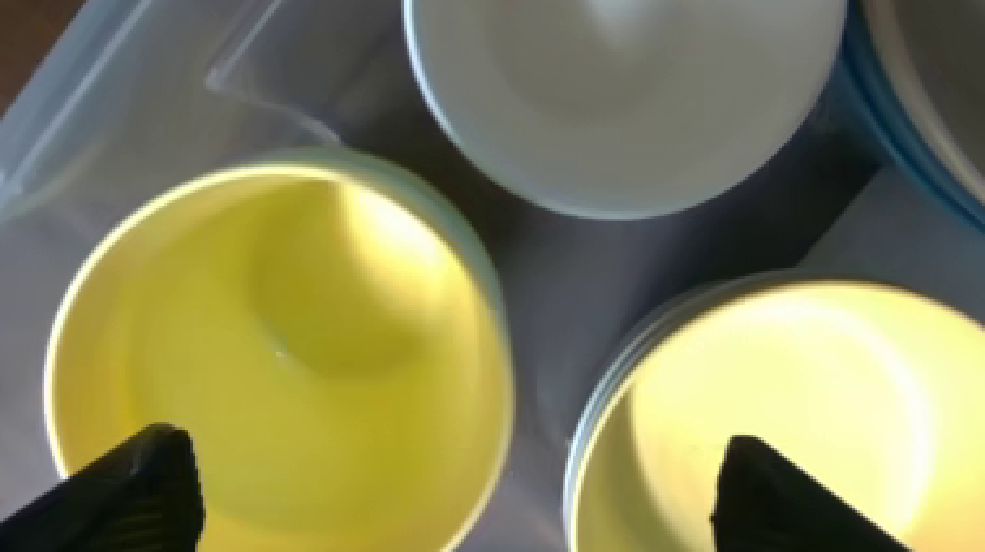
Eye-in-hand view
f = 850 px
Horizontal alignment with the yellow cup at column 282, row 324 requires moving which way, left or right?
left

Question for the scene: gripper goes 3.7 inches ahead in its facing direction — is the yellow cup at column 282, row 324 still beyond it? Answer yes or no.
yes

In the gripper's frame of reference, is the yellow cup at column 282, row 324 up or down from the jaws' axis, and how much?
2.2 inches down

